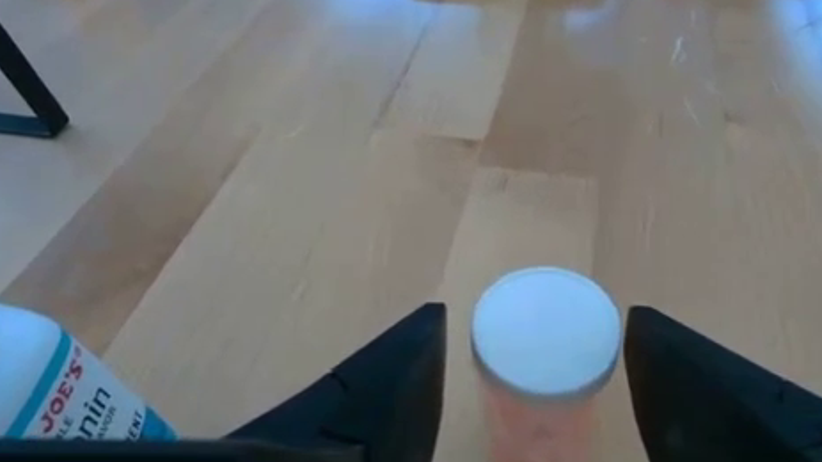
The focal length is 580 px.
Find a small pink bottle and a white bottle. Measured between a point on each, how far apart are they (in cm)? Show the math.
Small pink bottle: at (545, 315), depth ≈ 10.5 cm
White bottle: at (9, 381), depth ≈ 9.5 cm
Difference in the image plane ≈ 9.1 cm
Depth difference = 10.5 − 9.5 = 1.0 cm
Total distance = √(difference in the image plane² + depth difference²) = √(9.1² + 1.0²) = 9.2 cm
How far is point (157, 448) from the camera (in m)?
0.036
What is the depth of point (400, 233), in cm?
20.0
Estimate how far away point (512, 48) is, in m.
0.276
